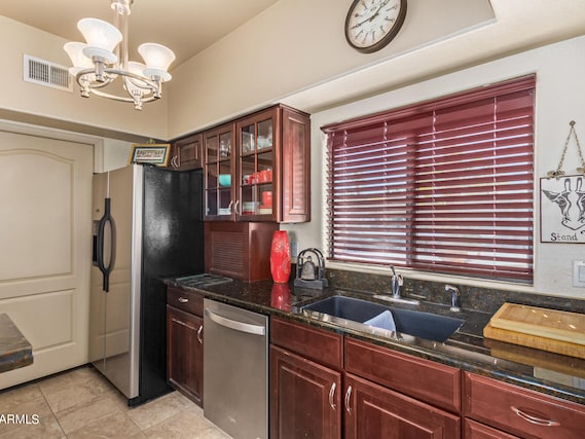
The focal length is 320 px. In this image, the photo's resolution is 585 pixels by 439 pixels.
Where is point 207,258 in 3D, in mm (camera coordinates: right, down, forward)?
(-739, 339, 2755)

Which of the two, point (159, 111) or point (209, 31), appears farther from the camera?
point (159, 111)

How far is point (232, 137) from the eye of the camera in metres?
2.37

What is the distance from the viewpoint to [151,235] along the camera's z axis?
2439 millimetres

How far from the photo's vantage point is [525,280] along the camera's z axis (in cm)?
150

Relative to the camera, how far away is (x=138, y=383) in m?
2.38

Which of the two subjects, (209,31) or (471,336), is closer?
(471,336)

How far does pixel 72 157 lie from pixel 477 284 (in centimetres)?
336

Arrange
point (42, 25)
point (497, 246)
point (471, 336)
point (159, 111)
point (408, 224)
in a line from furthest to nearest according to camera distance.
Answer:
point (159, 111) > point (42, 25) > point (408, 224) > point (497, 246) > point (471, 336)

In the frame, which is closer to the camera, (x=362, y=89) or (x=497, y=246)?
(x=497, y=246)

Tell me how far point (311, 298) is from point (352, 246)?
505 mm

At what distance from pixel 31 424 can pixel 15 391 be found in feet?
2.02

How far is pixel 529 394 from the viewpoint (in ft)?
3.15

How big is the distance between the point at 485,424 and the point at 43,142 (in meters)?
3.55

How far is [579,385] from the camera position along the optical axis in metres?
0.89

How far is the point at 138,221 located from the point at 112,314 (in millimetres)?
834

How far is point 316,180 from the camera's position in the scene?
2.31 meters

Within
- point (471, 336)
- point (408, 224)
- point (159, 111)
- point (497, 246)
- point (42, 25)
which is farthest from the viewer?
point (159, 111)

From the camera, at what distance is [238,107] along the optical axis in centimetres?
230

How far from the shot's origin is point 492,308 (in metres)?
1.56

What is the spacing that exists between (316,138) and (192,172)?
3.80ft

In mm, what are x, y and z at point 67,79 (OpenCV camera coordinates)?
(-1735, -1078, 2462)

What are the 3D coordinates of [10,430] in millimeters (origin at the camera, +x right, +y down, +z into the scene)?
(-1879, 1406, 2136)
